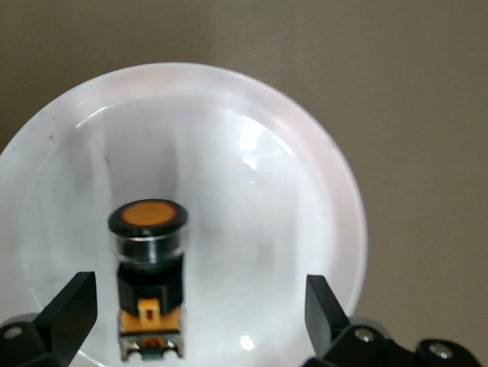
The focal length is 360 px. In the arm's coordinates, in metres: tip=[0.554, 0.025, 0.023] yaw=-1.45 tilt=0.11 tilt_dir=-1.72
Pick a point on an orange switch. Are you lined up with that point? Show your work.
Orange switch: at (148, 272)
Where the gripper would land: (202, 263)
Gap right in the picture ≈ -0.024 m
Gap up in the picture ≈ 0.012 m (measured parallel to the ground, though from here the point appears below the landing spot)
Picture right, in the arm's axes = (cos(yaw), sin(yaw)) = (cos(-1.45), sin(-1.45)) = (0.121, -0.993)
Picture up, in the arm's axes = (-sin(yaw), cos(yaw)) = (0.993, 0.121)
Move = gap right · picture right + gap up · picture up = -0.024 · (0.121, -0.993) + 0.012 · (0.993, 0.121) = (0.009, 0.025) m
Target = tip + move = (0.554, 0.025) + (0.009, 0.025) = (0.563, 0.050) m
Length of the move = √(0.009² + 0.025²) = 0.027 m
Lined up (within 0.02 m)? 0.027 ≥ 0.02, so no
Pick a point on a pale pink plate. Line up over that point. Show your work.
Pale pink plate: at (235, 143)
Where the gripper would land: (202, 263)
Gap right in the picture ≈ 0.018 m
Gap up in the picture ≈ 0.062 m
Picture right, in the arm's axes = (cos(yaw), sin(yaw)) = (cos(-1.45), sin(-1.45)) = (0.121, -0.993)
Picture up, in the arm's axes = (-sin(yaw), cos(yaw)) = (0.993, 0.121)
Move = gap right · picture right + gap up · picture up = 0.018 · (0.121, -0.993) + 0.062 · (0.993, 0.121) = (0.064, -0.010) m
Target = tip + move = (0.554, 0.025) + (0.064, -0.010) = (0.618, 0.015) m
Length of the move = √(0.064² + (-0.010)²) = 0.065 m
Already lined up (within 0.02 m)? 0.065 ≥ 0.02, so no
